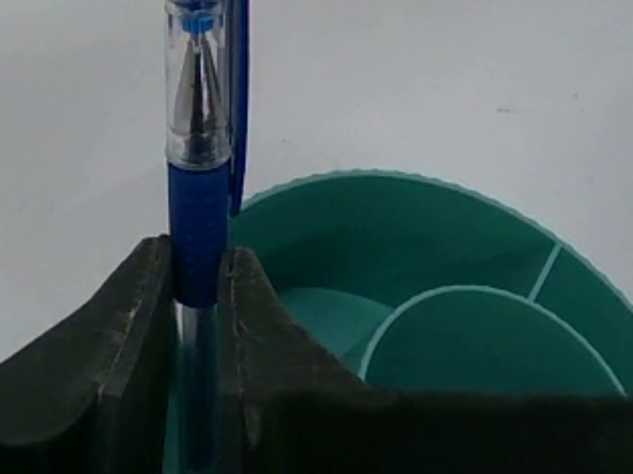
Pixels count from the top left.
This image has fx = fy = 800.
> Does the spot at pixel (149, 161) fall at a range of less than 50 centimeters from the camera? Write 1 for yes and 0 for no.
1
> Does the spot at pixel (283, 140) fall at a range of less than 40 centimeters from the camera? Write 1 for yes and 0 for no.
1
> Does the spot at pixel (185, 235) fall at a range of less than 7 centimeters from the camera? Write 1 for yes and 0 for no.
0
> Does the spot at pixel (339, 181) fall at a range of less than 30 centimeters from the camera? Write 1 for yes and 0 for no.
1
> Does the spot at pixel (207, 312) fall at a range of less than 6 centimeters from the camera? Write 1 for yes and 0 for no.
0
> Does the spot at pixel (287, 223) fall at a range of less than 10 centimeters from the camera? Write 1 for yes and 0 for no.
0
